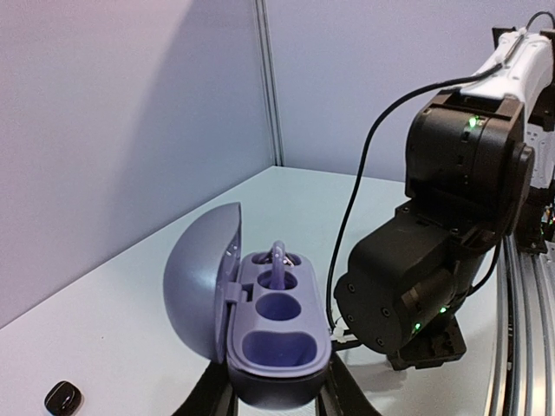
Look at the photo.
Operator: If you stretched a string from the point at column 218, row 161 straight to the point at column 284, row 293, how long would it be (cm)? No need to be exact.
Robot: 76 cm.
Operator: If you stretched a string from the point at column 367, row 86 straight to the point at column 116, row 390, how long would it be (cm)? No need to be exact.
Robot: 88 cm.
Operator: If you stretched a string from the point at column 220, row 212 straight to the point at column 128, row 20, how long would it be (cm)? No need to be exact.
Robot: 64 cm.
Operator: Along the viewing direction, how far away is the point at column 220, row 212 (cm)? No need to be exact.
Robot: 9 cm.
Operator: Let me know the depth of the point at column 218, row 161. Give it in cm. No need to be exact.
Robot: 81 cm.
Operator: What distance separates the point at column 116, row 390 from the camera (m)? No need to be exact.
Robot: 0.29 m.
